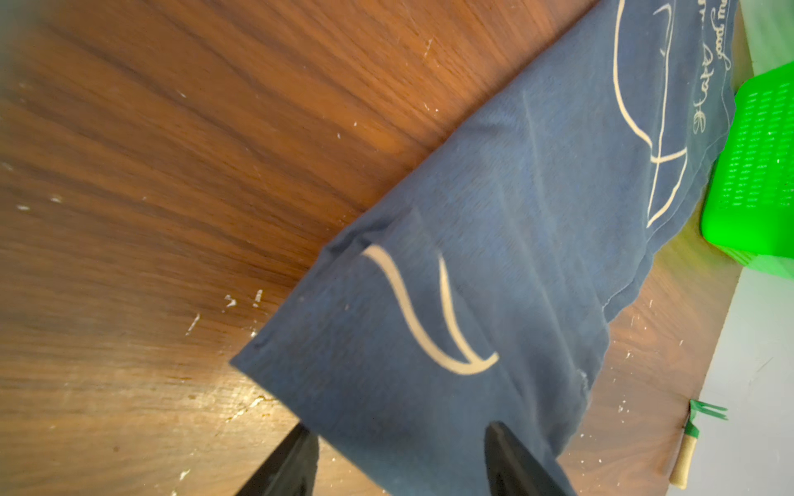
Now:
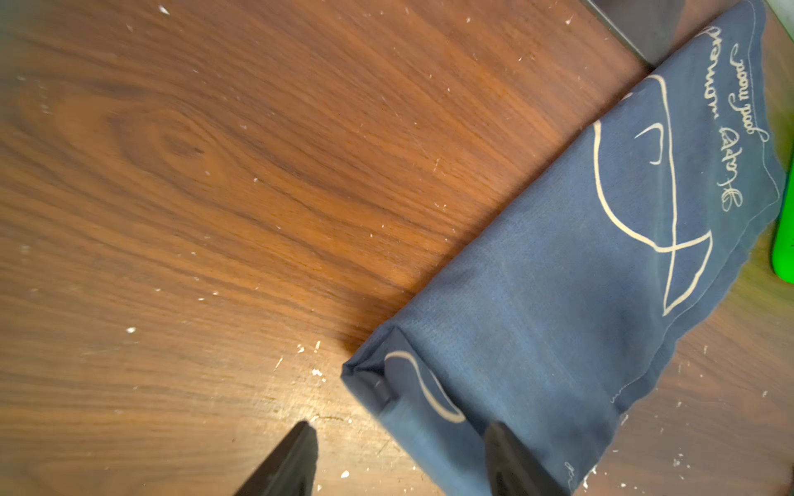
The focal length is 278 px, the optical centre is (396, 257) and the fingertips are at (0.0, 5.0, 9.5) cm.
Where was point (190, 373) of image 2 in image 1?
[12, 345]
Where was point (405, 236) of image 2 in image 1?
[385, 144]
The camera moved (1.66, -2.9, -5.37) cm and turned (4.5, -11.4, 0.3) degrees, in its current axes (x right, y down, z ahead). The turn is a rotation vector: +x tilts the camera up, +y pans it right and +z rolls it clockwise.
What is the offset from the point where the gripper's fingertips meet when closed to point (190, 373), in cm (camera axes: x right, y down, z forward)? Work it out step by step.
Match in image 1: (12, 345)
Lens distortion: small
With the camera's turn undone = (12, 345) rotated by (-4.5, 11.4, -0.3) degrees = (133, 350)
Parallax in x = 133 - 190 = -57 px
Pixels from centre = 133 - 396 = -263 px
Depth = (focal length * move right - pixels from centre * move ahead) / parallax = (278 * 1.66 - (-263) * (-5.37)) / (-57) = (461.48 - 1412.31) / (-57) = -950.83 / (-57) = 16.7 cm
Right of the camera: about -12.4 cm
Down from the camera: about 6.5 cm
Offset = (right, down, depth) - fingertips = (-12.4, 6.5, 16.7) - (0.0, 5.0, 9.5) = (-12.4, 1.5, 7.2) cm
Between the fingers? no
